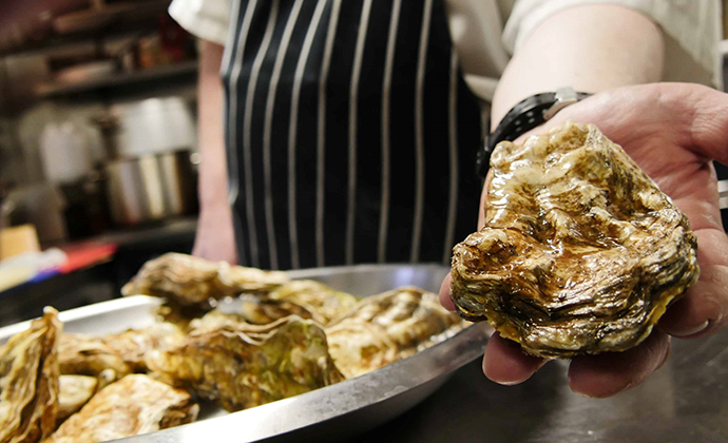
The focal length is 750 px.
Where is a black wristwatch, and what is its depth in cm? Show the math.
Pixel: (525, 120)
Edge pixels: (476, 160), (571, 88)
Size in the image = sqrt((571 - 476)^2 + (160 - 88)^2) = 119 px
Physical size: about 6.1 cm
Depth = focal length * physical size / size in the image = 750 * 6.1 / 119 = 38.4 cm
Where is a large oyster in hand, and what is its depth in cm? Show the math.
Pixel: (573, 248)
Edge pixels: (453, 263), (691, 233)
Size in the image = sqrt((691 - 453)^2 + (263 - 233)^2) = 240 px
Physical size: about 10.3 cm
Depth = focal length * physical size / size in the image = 750 * 10.3 / 240 = 32.2 cm
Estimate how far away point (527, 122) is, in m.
0.384
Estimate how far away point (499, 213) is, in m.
0.335
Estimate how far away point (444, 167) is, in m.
0.530
